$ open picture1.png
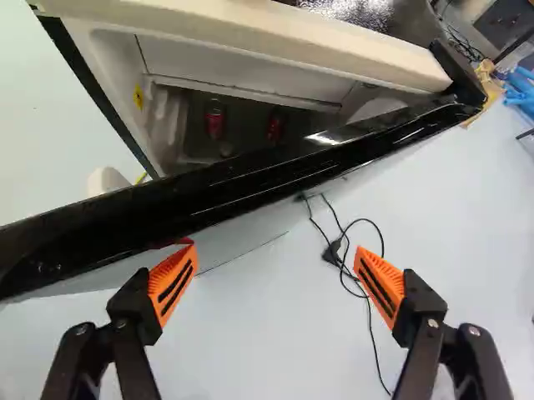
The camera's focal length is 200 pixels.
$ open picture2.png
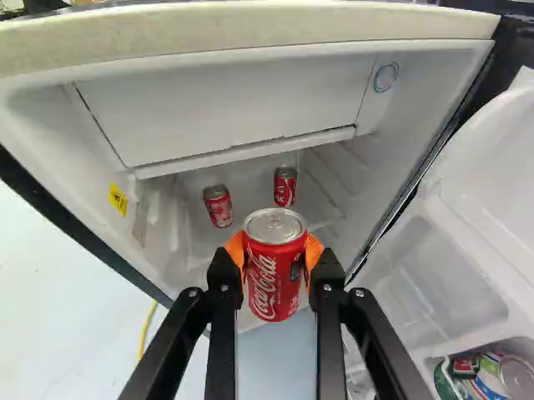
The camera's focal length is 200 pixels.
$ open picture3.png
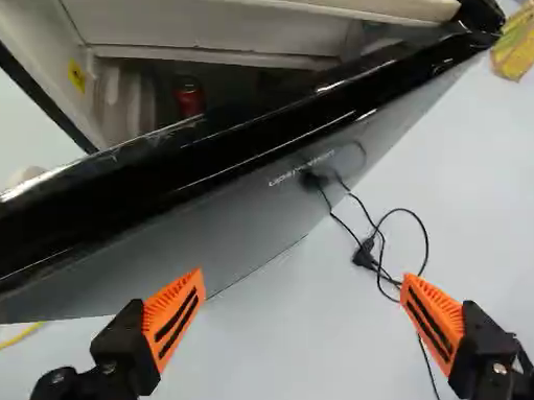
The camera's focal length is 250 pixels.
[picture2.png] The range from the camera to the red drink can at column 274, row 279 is 17.9 centimetres.
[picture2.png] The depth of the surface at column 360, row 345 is 11.4 centimetres.
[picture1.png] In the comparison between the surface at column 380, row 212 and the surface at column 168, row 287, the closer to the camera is the surface at column 168, row 287.
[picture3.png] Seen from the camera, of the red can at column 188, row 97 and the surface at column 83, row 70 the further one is the red can at column 188, row 97.
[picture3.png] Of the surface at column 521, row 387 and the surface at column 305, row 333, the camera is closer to the surface at column 521, row 387.
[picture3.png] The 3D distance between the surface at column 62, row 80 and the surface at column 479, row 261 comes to 142.9 centimetres.
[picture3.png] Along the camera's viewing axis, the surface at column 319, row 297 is 88.4 centimetres out.
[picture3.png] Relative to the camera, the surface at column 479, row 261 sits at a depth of 99.4 centimetres.
